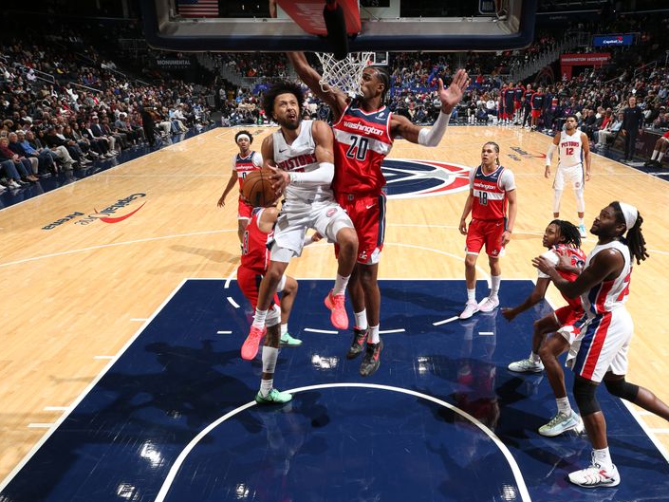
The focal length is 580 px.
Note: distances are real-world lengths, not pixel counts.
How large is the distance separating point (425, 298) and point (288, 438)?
3238mm

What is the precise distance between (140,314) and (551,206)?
28.1ft

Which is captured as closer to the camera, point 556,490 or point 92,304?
point 556,490

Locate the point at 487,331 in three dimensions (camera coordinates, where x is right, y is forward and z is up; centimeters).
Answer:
(166, 626, -88)

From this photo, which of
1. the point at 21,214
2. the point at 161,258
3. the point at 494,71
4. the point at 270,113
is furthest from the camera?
the point at 494,71

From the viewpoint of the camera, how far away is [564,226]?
187 inches

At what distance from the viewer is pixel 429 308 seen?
22.6 ft

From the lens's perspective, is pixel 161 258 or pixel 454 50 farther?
pixel 161 258

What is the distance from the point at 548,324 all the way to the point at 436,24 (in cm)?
270

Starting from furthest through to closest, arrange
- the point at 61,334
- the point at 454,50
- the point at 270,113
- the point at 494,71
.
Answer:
1. the point at 494,71
2. the point at 61,334
3. the point at 270,113
4. the point at 454,50

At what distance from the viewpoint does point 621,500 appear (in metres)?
3.72

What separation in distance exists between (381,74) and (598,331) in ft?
7.87

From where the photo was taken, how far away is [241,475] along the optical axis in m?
4.04

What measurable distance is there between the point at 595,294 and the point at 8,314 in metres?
6.38

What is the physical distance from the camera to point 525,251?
896 cm

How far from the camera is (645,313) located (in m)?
6.63

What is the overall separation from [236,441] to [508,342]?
304cm

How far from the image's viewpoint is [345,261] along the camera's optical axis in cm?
425

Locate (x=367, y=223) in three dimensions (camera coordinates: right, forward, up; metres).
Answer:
(0.26, 4.49, 0.21)

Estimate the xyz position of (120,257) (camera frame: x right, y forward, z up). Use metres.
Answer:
(-3.30, 8.98, -0.10)

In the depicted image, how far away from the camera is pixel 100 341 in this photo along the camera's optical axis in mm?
6155

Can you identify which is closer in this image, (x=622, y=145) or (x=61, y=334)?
(x=61, y=334)

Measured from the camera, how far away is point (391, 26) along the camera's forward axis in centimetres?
370
